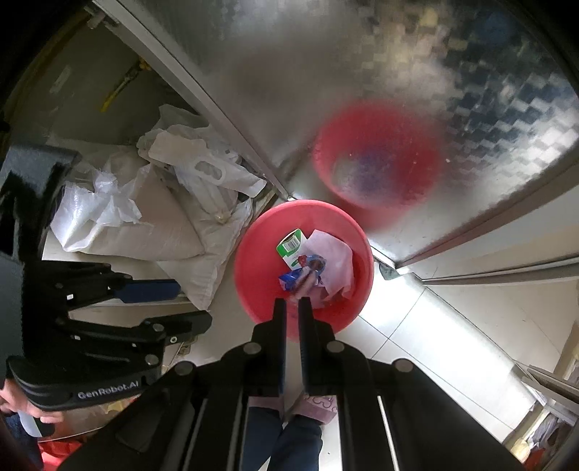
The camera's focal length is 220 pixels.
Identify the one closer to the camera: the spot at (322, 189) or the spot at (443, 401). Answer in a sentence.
The spot at (443, 401) is nearer.

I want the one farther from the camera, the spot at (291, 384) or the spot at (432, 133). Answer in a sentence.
The spot at (291, 384) sits farther back.

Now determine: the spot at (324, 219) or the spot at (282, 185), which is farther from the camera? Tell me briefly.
The spot at (282, 185).

